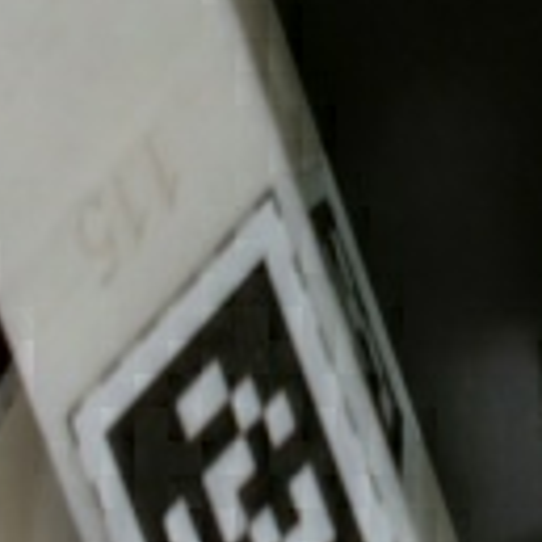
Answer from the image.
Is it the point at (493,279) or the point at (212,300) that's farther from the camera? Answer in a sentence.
I'd go with the point at (493,279).
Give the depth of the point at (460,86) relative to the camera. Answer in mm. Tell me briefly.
100 mm.
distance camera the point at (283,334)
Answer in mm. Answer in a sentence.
The point at (283,334) sits about 67 mm away.
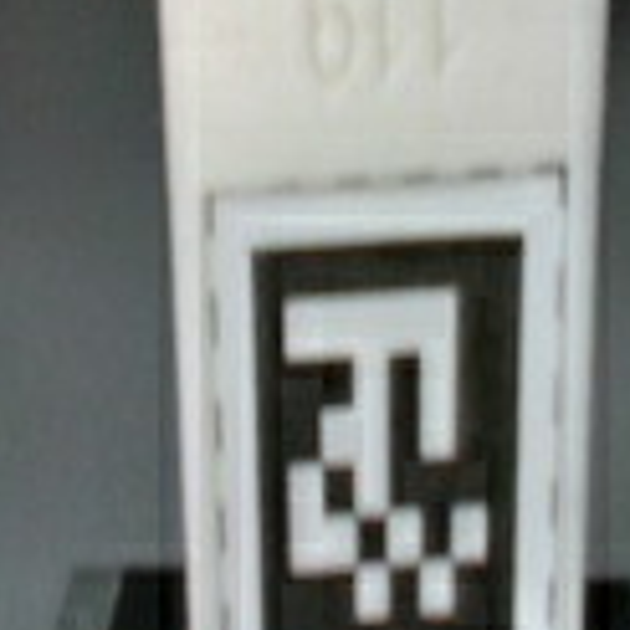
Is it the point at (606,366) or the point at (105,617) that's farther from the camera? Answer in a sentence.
I'd go with the point at (606,366).
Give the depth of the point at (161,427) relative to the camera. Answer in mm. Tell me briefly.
127 mm.
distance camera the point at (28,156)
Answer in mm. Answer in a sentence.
The point at (28,156) sits about 119 mm away.
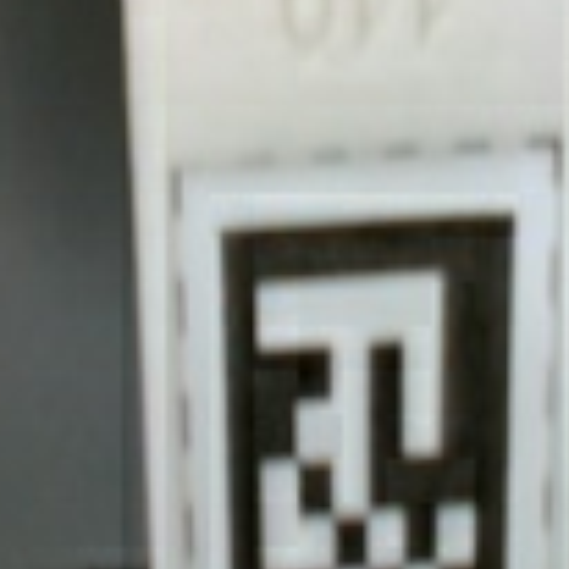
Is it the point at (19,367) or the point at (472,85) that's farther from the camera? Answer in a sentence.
I'd go with the point at (19,367).
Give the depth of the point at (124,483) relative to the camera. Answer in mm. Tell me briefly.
124 mm.
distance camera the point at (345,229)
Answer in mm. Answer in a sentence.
The point at (345,229) sits about 62 mm away.
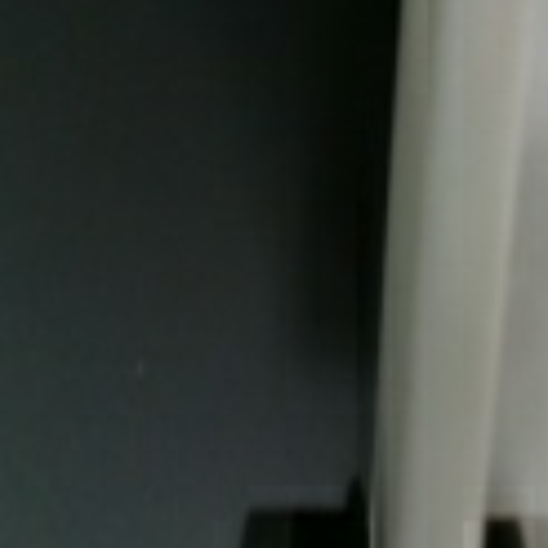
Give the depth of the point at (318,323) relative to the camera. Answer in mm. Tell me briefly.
97 mm.
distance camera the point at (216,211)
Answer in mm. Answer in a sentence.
The point at (216,211) sits about 94 mm away.
